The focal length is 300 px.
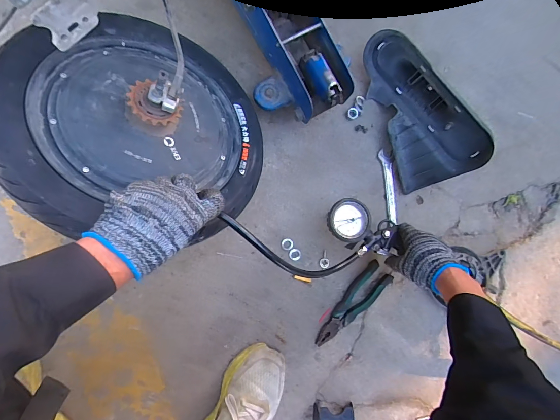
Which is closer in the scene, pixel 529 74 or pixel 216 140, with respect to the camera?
pixel 216 140

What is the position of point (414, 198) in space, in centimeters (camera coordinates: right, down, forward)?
(27.1, -2.4, 61.0)

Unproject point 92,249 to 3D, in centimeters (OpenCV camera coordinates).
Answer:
(-17.6, 3.7, 28.3)

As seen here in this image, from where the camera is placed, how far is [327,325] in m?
0.583

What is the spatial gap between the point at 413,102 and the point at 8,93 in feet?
1.957

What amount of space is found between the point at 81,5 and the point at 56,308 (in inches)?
11.98

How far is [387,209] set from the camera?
1.967 ft

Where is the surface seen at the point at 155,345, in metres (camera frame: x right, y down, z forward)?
(-0.223, 0.242, 0.542)

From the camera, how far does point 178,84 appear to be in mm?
380

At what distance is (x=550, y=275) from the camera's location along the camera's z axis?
0.648m

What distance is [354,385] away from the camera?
0.605 m

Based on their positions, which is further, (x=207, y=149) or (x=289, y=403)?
(x=289, y=403)

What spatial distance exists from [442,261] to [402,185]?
0.193 m

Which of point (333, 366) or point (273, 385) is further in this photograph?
point (333, 366)

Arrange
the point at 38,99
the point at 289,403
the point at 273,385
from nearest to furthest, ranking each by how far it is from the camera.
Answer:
the point at 38,99, the point at 273,385, the point at 289,403

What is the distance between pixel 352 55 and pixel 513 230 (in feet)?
1.636

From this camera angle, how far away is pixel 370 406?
60.8 centimetres

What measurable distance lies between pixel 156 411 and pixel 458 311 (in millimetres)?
528

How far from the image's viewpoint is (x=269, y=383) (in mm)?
521

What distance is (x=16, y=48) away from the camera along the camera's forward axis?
0.357 meters

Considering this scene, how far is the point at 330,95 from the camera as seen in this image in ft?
1.464

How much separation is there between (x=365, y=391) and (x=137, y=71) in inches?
27.33

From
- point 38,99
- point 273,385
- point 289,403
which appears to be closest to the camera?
point 38,99
